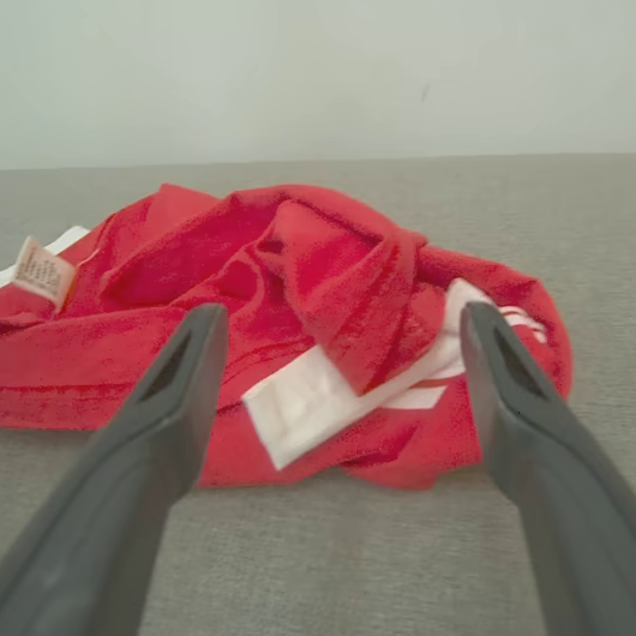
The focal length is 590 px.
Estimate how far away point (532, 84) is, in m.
0.546
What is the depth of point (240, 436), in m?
0.202
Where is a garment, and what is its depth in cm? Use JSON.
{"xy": [267, 309], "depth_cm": 22.3}
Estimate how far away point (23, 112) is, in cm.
67.2
